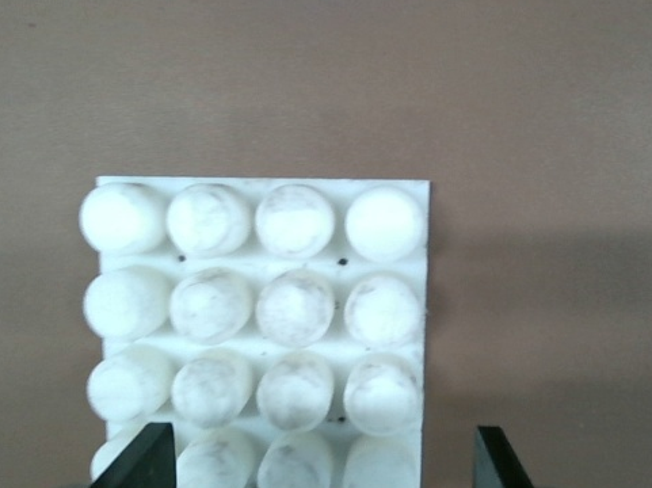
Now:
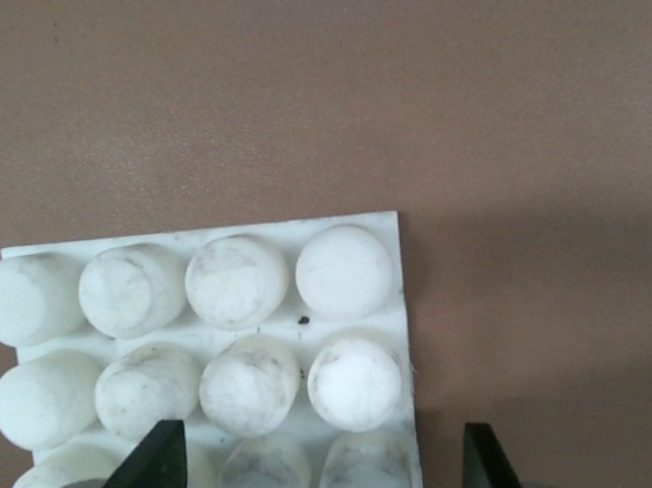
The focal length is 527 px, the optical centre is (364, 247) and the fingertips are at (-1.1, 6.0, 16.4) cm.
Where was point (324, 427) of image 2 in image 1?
[352, 348]
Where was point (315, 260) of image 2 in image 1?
[363, 210]
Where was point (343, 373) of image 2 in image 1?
[375, 302]
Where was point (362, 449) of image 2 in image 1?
[382, 366]
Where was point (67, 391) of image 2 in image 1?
[148, 295]
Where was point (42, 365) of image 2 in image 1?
[129, 273]
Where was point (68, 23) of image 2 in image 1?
out of view
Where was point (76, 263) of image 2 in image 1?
[162, 194]
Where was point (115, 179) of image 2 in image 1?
[198, 129]
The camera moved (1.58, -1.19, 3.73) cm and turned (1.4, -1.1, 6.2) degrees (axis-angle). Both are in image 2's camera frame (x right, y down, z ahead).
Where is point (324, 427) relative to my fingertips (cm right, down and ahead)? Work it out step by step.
Match in image 1: (352, 348)
Lens distortion: small
With the camera's turn undone = (352, 348) rotated by (-1.4, 1.1, -6.2) degrees = (374, 362)
Disparity in y = 362 - 427 = -65 px
Pixels from centre = 362 - 247 = 115 px
Depth = (focal length * move down - pixels from centre * move ahead) / disparity = (527 * (-1.19) - 115 * 3.73) / (-65) = (-627.13 - 428.95) / (-65) = -1056.08 / (-65) = 16.2 cm
Right of the camera = (x - centre x) * depth / focal length = (324 - 364) * 16.2 / 527 = -1.2 cm
Down from the camera = (y - centre y) * depth / focal length = (427 - 247) * 16.2 / 527 = 5.5 cm
From the fingertips = (right, down, depth) - fingertips = (-1.2, 5.5, 16.2) - (-1.1, 6.0, 16.4) = (-0.1, -0.5, -0.2) cm
Would the fingertips close on that exact spot? yes
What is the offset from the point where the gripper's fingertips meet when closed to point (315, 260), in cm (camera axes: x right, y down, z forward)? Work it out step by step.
Match in image 1: (363, 210)
Lens distortion: small
With the camera's turn undone = (363, 210) rotated by (-1.4, 1.1, -6.2) degrees = (370, 223)
Disparity in x = 370 - 315 = 55 px
Pixels from centre = 370 - 364 = 6 px
Depth = (focal length * move right - pixels from centre * move ahead) / disparity = (527 * 1.58 - 6 * 3.73) / 55 = (832.66 - 22.38) / 55 = 810.28 / 55 = 14.7 cm
Right of the camera = (x - centre x) * depth / focal length = (315 - 364) * 14.7 / 527 = -1.4 cm
Down from the camera = (y - centre y) * depth / focal length = (260 - 247) * 14.7 / 527 = 0.4 cm
From the fingertips = (right, down, depth) - fingertips = (-1.4, 0.4, 14.7) - (-1.1, 6.0, 16.4) = (-0.3, -5.6, -1.7) cm
Would the fingertips close on that exact spot? no
